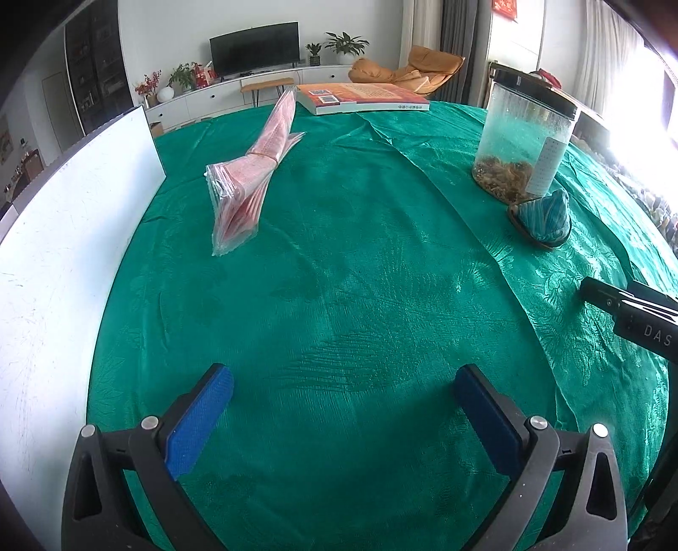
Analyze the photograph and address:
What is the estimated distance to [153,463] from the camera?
4.4 centimetres

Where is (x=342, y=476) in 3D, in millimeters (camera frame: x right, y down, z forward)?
(0, 73, 84)

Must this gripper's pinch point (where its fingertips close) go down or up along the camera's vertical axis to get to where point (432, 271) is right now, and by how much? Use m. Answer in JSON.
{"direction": "up", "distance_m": 0.046}

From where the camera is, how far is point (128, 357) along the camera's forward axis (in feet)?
0.360

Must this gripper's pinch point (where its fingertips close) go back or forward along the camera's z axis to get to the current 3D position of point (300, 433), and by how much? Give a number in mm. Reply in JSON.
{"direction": "back", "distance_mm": 35}

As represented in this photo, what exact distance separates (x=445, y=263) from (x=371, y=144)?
17.5 cm

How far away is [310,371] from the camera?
0.111 meters

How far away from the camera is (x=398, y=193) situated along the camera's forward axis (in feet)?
0.625

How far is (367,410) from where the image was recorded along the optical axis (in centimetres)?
10.2

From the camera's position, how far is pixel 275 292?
13.6cm

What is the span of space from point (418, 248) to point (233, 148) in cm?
24.6

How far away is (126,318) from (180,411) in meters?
0.103

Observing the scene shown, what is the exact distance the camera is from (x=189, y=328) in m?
0.123

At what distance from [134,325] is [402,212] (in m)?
0.194

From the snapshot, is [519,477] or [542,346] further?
[542,346]

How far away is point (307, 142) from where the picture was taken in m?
0.252

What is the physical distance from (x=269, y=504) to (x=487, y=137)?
0.946 ft

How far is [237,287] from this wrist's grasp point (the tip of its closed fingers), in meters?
0.070

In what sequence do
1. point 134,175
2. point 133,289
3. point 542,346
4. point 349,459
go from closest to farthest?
point 349,459 < point 542,346 < point 133,289 < point 134,175

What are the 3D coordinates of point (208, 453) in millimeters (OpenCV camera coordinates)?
(-58, 70, 86)

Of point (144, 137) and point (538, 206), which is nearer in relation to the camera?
point (538, 206)

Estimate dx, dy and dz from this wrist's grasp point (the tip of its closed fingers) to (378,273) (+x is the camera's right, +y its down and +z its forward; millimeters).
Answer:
(20, -45, 13)

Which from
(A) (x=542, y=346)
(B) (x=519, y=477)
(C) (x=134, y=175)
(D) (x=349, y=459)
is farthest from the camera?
(C) (x=134, y=175)

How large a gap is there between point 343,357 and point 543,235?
16.5cm

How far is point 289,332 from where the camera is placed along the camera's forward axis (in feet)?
0.402

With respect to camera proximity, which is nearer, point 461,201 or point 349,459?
point 349,459

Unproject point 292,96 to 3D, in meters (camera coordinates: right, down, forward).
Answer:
(-0.050, -0.197, 0.205)
